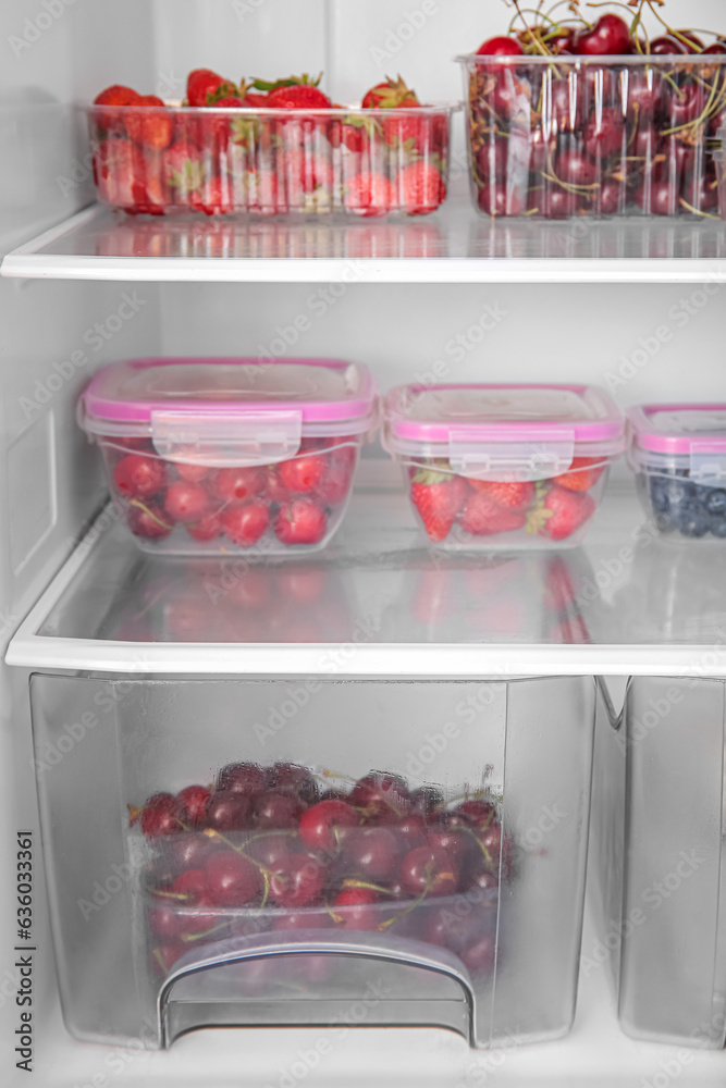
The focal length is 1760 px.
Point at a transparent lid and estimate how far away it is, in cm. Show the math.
Position in the image: (504, 428)
Endpoints: (384, 423), (622, 430)
Size in the image = √((622 - 384)² + (430 - 423)²) = 238 px
Real size ≈ 11.6 cm
Distance from the camera = focal length × real size / size in the image = 1760 × 11.6 / 238 = 85.8 cm
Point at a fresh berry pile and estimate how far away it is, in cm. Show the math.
Position in the image: (321, 861)
Endpoints: (151, 857), (511, 867)
Size in the image = √((511 - 151)² + (867 - 857)²) = 360 px
Real size ≈ 16.8 cm
Distance from the camera = focal length × real size / size in the image = 1760 × 16.8 / 360 = 82.1 cm
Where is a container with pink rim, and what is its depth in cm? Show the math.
Position in the image: (231, 449)
Endpoints: (100, 447), (359, 449)
Size in the image = √((359 - 100)² + (449 - 447)²) = 259 px
Real size ≈ 12.6 cm
Distance from the camera = focal length × real size / size in the image = 1760 × 12.6 / 259 = 85.6 cm
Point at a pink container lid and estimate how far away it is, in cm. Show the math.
Position in the image: (228, 388)
Endpoints: (84, 393), (373, 386)
Size in the image = √((373 - 84)² + (393 - 386)²) = 289 px
Real size ≈ 14.5 cm
Distance from the camera = focal length × real size / size in the image = 1760 × 14.5 / 289 = 88.3 cm
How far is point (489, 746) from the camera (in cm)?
81.5
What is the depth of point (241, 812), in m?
0.820
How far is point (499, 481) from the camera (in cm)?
85.6
